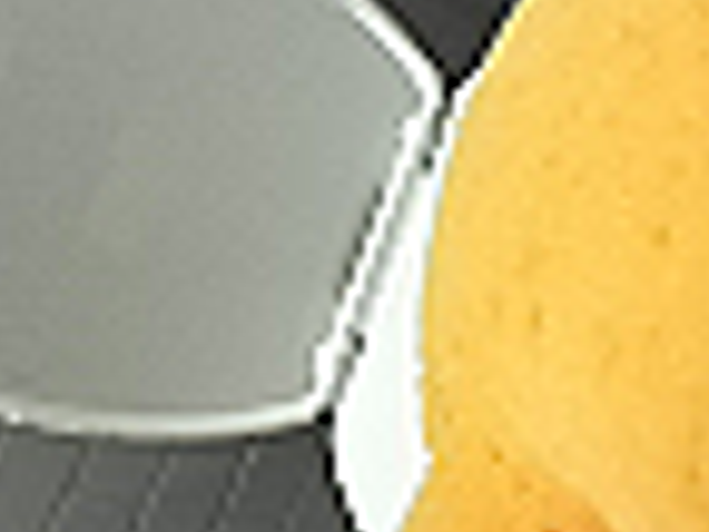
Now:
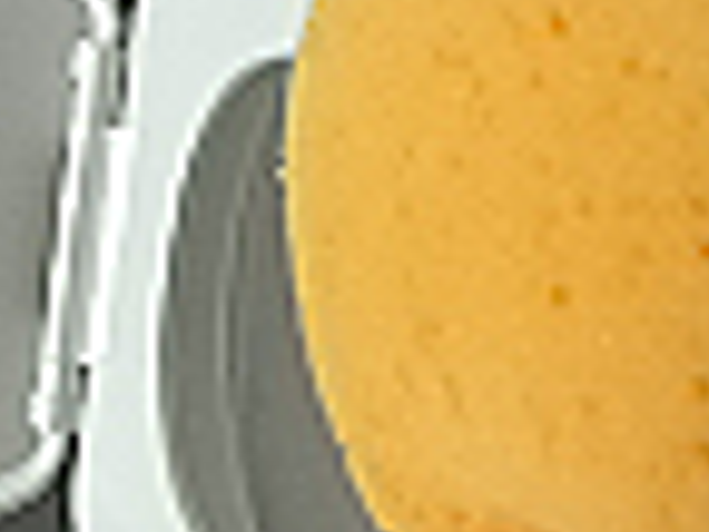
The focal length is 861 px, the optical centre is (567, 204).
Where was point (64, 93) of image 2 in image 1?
[389, 149]
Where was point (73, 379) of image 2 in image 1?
[351, 347]
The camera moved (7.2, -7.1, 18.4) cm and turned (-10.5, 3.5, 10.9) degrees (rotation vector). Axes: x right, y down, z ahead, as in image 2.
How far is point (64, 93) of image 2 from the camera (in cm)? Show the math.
Match in image 1: (389, 149)
Lens distortion: small
Corrected for the turn = (389, 149) rotated by (10.5, -3.5, -10.9) degrees = (305, 28)
Parallax in x = 305 − 64 = 241 px
Pixels from centre = 305 − 567 = -262 px
Depth = (focal length × move right − pixels from centre × move ahead) / parallax = (861 × 7.2 − (-262) × 18.4) / 241 = (6199.2 − (-4820.8)) / 241 = 11020 / 241 = 45.7 cm
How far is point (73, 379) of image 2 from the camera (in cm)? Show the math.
Match in image 1: (351, 347)
Lens distortion: small
Corrected for the turn = (351, 347) rotated by (10.5, -3.5, -10.9) degrees = (315, 233)
Parallax in x = 315 − 73 = 242 px
Pixels from centre = 315 − 567 = -252 px
Depth = (focal length × move right − pixels from centre × move ahead) / parallax = (861 × 7.2 − (-252) × 18.4) / 242 = (6199.2 − (-4636.8)) / 242 = 10836 / 242 = 44.8 cm
